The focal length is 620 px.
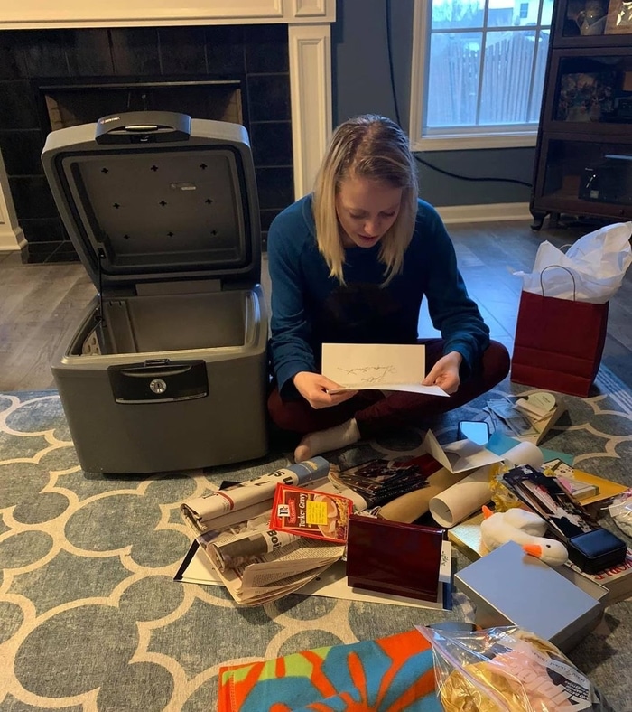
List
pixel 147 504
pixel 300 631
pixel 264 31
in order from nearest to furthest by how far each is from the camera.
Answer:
pixel 300 631
pixel 147 504
pixel 264 31

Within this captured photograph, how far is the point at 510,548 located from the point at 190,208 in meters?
0.91

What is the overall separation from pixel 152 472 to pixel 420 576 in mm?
587

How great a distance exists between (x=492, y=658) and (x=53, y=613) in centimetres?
66

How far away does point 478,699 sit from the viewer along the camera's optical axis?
2.33ft

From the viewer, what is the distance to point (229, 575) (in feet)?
3.25

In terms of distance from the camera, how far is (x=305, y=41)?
2.56m

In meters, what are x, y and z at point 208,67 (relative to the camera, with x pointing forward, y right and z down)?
(2.57, -0.45, -1.19)

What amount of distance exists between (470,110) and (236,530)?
2.62 m

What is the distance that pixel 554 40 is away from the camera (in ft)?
8.39

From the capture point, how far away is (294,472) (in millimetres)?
1139

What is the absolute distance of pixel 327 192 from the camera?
1153 mm

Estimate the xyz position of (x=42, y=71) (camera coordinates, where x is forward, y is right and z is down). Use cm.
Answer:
(253, -111, -116)

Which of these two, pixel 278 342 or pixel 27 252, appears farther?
pixel 27 252

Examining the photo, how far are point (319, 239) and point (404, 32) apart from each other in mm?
1915

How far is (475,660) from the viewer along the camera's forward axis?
75 cm

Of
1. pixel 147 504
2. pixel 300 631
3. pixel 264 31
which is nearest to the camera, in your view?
pixel 300 631

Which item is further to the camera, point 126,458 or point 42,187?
point 42,187

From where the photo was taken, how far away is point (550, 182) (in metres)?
2.82

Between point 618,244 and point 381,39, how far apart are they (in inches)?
68.3

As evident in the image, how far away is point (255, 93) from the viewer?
2.63 m

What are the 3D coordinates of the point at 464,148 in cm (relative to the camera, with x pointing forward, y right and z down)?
(297, 71, -99)

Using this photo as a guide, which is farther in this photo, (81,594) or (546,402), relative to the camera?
(546,402)
